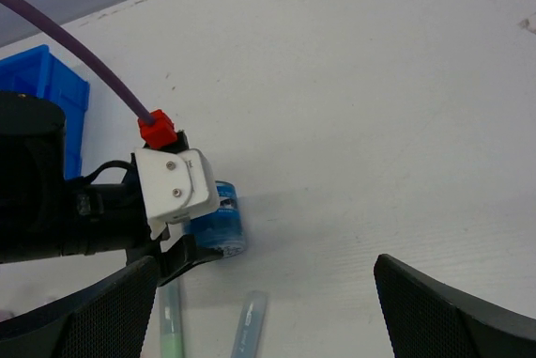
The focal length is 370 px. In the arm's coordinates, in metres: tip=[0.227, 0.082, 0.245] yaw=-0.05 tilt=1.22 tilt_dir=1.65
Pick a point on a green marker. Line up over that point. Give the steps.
Green marker: at (171, 330)
Spot straight below the gripper: (351, 302)
Offset right in the picture ≈ -0.194 m
Offset up in the picture ≈ -0.026 m
Picture right, in the arm's axes = (cos(yaw), sin(yaw)) = (cos(-0.05), sin(-0.05)) = (0.999, -0.050)
Picture up, in the arm's axes = (-sin(yaw), cos(yaw)) = (0.050, 0.999)
Move = offset right * picture right + offset up * picture up = -0.194 * (0.999, -0.050) + (-0.026) * (0.050, 0.999) = (-0.195, -0.016) m
Goal = tip + move = (0.227, 0.082) + (-0.195, -0.016) = (0.032, 0.066) m
Length of the move = sqrt((-0.195)^2 + (-0.016)^2) = 0.196 m
Lined up before moving (within 0.02 m)? 0.196 >= 0.02, so no
